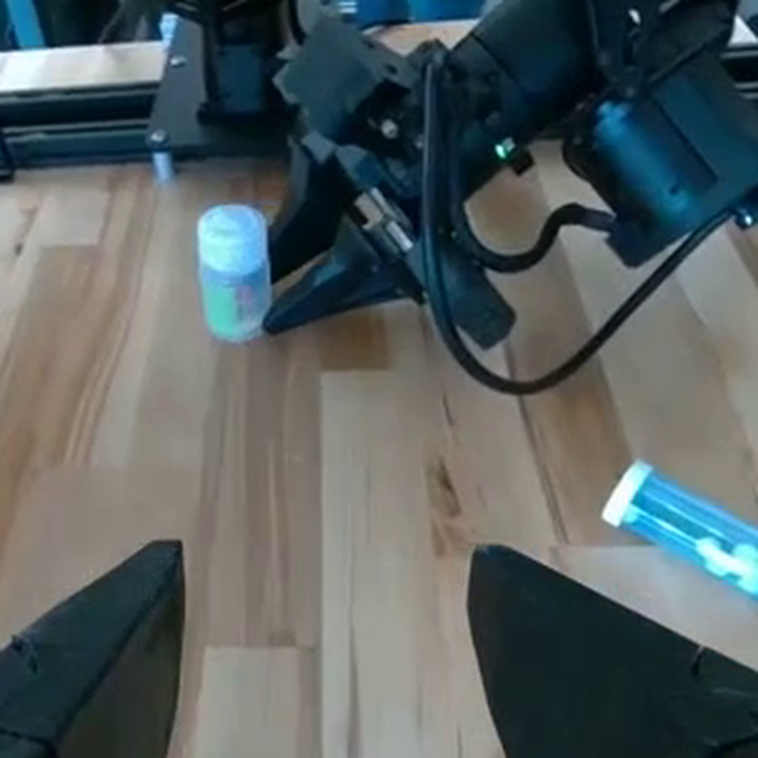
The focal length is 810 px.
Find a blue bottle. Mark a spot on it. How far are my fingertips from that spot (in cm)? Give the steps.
Where the fingertips would meet: pixel (343, 583), depth ≈ 11.0 cm
Blue bottle: pixel (654, 509), depth ≈ 30.0 cm
Forward = object depth - fingertip depth = 30.0 - 11.0 = 19.0 cm
Right of the fingertips ≈ 13.4 cm
Down from the fingertips ≈ 0.6 cm
Straight-line distance = √(forward² + right² + down²) = √(19.0² + 13.4² + 0.6²) = 23.3 cm
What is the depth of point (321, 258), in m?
0.388
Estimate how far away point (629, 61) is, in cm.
29.1
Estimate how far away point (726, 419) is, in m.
0.346
